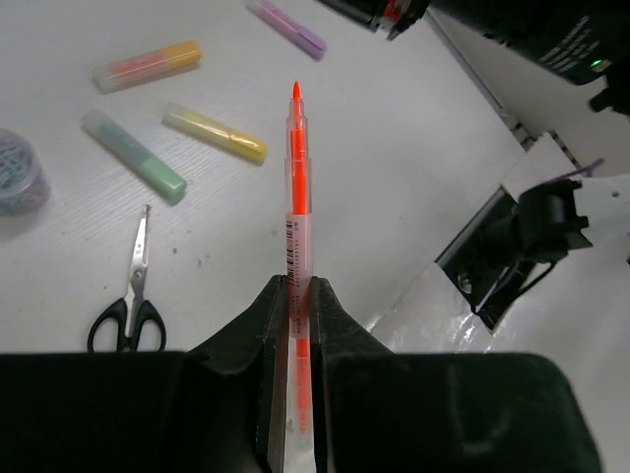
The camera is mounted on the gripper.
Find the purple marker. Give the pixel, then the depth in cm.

(287, 26), 51 centimeters

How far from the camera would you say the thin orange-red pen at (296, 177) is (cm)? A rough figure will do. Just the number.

13

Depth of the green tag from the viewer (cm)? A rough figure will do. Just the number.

not in this picture

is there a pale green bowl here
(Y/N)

N

